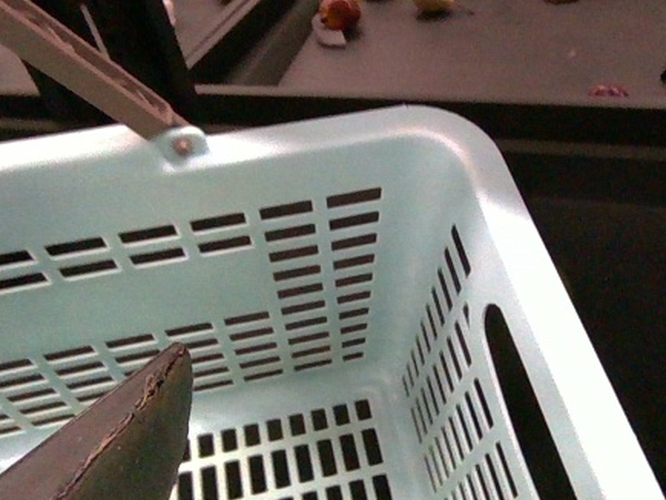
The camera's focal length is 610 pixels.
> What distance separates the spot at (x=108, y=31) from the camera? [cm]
The camera is separated from the spot at (x=108, y=31) by 85.4cm.
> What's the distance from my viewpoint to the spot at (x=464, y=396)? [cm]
The depth of the spot at (x=464, y=396) is 27.8cm.
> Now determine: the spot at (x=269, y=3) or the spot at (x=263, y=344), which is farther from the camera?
From the camera's viewpoint, the farther of the spot at (x=269, y=3) and the spot at (x=263, y=344) is the spot at (x=269, y=3).
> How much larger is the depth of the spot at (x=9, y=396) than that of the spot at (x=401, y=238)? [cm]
Subtracting the depth of the spot at (x=401, y=238) from that of the spot at (x=9, y=396) gives 4.8cm.
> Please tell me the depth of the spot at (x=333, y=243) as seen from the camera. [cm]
The camera sees the spot at (x=333, y=243) at a depth of 30.6cm.
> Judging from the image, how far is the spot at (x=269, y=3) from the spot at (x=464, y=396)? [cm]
distance from the spot at (x=269, y=3) to the spot at (x=464, y=396) is roughly 114.2cm
